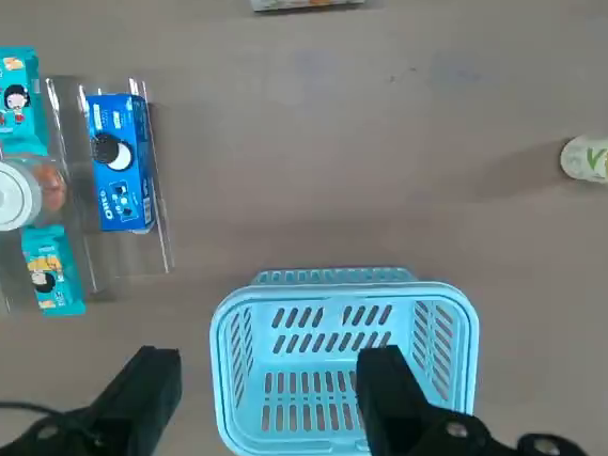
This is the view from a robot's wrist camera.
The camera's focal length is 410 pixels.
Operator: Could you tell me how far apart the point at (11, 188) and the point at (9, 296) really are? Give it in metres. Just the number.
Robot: 0.199
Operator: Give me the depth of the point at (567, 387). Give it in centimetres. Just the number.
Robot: 71.7
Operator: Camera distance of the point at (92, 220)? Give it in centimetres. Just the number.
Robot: 62.2
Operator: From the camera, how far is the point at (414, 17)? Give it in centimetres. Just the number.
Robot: 57.9
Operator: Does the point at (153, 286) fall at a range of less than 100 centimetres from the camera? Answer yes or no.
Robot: Yes.
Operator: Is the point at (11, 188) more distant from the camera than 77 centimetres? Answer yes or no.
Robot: No.
